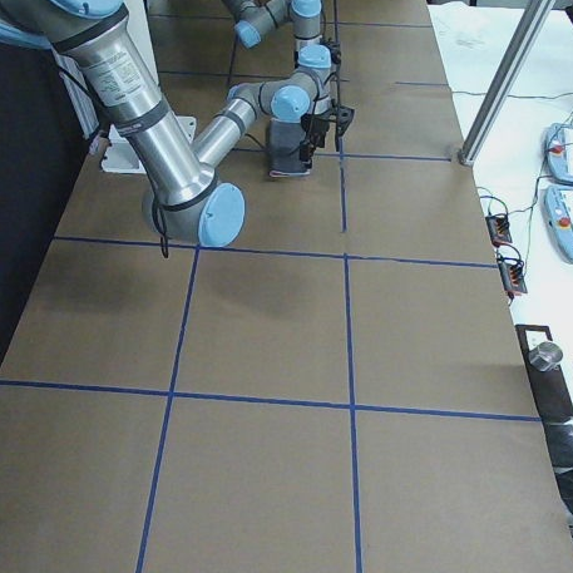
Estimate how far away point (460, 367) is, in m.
1.062
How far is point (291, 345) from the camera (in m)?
1.092
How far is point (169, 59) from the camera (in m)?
1.769
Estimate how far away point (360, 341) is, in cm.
109.6
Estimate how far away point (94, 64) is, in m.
0.638
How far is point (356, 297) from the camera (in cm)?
116.8
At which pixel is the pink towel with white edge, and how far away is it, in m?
(286, 138), 1.500 m
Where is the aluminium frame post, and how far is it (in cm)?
(503, 92), 121.4 cm
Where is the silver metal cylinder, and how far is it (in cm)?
(547, 356), 109.1 cm
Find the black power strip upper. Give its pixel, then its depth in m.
(498, 225), 1.378 m
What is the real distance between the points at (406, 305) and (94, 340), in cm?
76.5
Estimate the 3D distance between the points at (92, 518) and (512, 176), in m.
1.564
